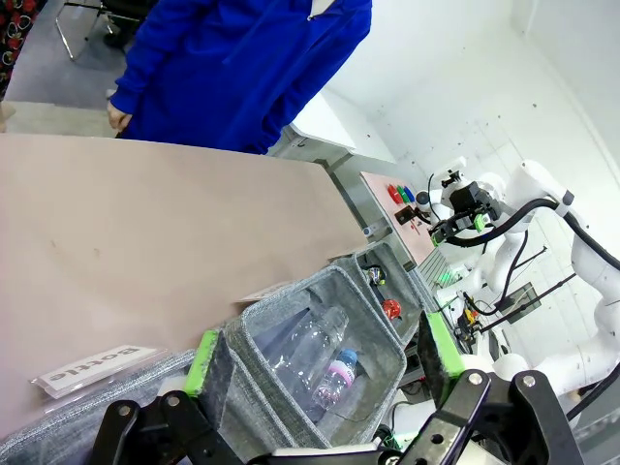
### Tell me how far into the scene the spot at [555, 328] sits, measured from the camera.
2.68 m.

### Am I right that the spot at [234, 432] is closer to the camera than the spot at [516, 339], or not? (yes/no)
Yes.

### Let me check the distance from the spot at [516, 339] to the spot at [555, 328].
0.41 m.

### Camera distance of the spot at [126, 353]?
0.31 m.

